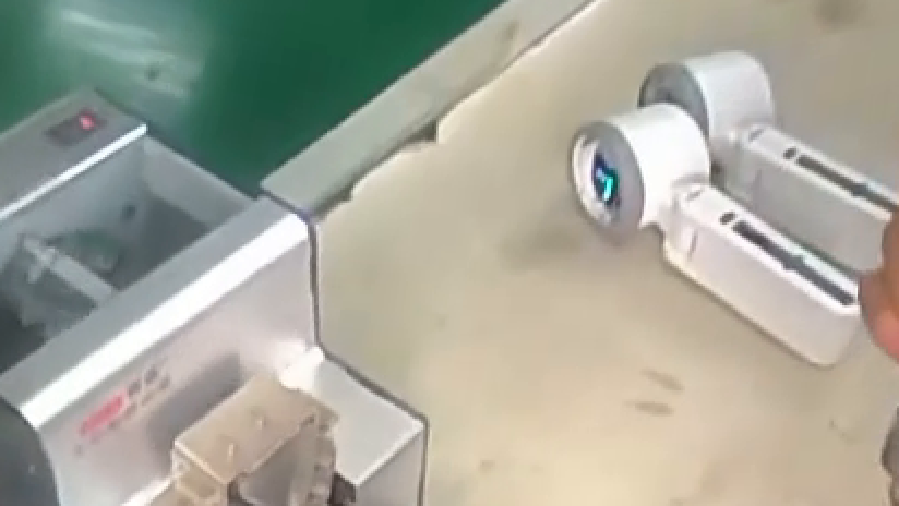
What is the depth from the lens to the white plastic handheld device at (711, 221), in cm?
65.8
